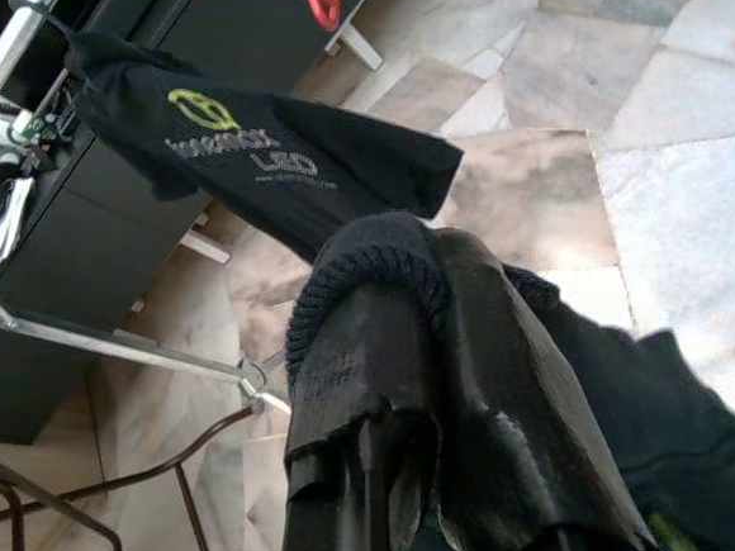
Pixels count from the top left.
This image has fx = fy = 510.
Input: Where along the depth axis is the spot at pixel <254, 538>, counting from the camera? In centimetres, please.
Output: The distance between the lens and the spot at pixel <254, 538> is 113.9 cm.
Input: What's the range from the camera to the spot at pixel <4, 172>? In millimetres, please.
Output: From where the picture was taken, the spot at pixel <4, 172> is about 1268 mm away.
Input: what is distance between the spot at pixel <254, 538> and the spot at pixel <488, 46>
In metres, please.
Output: The distance from the spot at pixel <254, 538> to the spot at pixel <488, 46> is 1.283 m.
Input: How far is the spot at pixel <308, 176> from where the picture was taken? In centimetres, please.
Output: Looking through the camera, the spot at pixel <308, 176> is about 58.7 cm away.
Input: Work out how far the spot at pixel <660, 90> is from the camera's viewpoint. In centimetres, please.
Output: The distance from the camera to the spot at pixel <660, 90> is 94.2 cm.
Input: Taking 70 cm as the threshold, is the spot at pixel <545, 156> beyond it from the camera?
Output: Yes.
